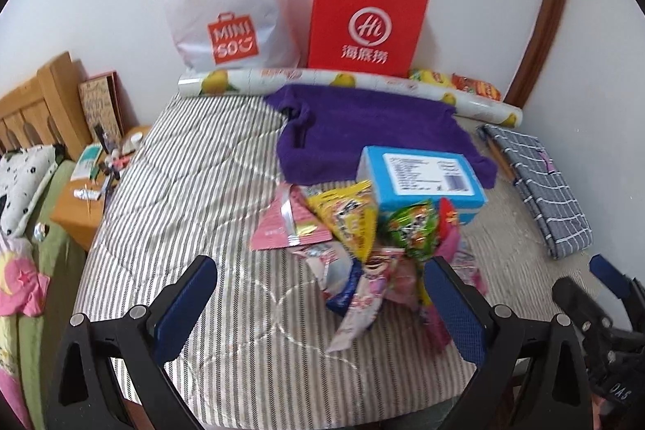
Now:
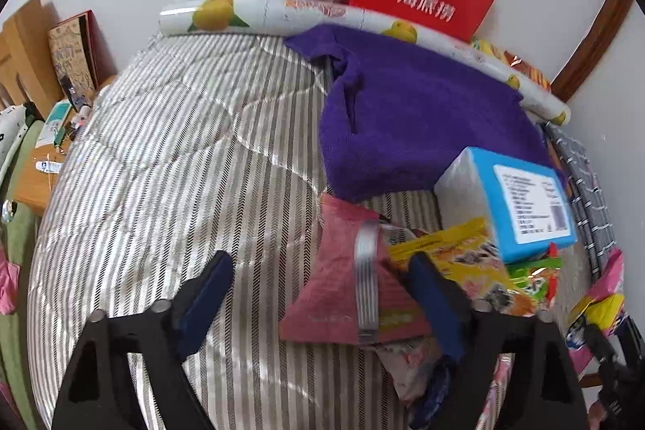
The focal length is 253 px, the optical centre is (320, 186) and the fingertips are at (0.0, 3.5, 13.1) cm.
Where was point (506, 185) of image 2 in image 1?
[391, 163]
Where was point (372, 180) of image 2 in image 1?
[310, 173]
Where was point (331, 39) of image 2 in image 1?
[291, 95]
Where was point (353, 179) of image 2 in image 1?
[298, 174]
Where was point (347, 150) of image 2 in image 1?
[291, 157]
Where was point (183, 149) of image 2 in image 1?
[203, 166]
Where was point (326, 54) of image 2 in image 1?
[286, 106]
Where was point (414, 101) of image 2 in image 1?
[353, 127]
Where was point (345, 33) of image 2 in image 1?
[303, 89]
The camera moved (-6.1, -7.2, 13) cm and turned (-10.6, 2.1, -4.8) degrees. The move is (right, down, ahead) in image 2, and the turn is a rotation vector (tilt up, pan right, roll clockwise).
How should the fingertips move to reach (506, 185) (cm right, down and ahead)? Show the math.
Match in image 1: (391, 163)
Lens distortion: too large to triangulate
Depth by eye ≈ 15.1 cm
Right of the camera ≈ 13.8 cm
Down from the camera ≈ -0.1 cm
From the fingertips = (right, down, depth) - fingertips = (13.8, -0.1, 15.1) - (0.0, 3.5, 13.1) = (13.8, -3.6, 2.0) cm
Is that point where the fingertips would close? no
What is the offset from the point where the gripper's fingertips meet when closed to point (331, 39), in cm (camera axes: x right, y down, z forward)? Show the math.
Match in image 1: (291, 95)
Lens distortion: too large to triangulate
Depth by eye ≈ 24.6 cm
Right of the camera ≈ 1.2 cm
Down from the camera ≈ -16.2 cm
From the fingertips = (right, down, depth) - fingertips = (1.2, -16.2, 24.6) - (0.0, 3.5, 13.1) = (1.2, -19.7, 11.5) cm
Is that point where the fingertips would close? no
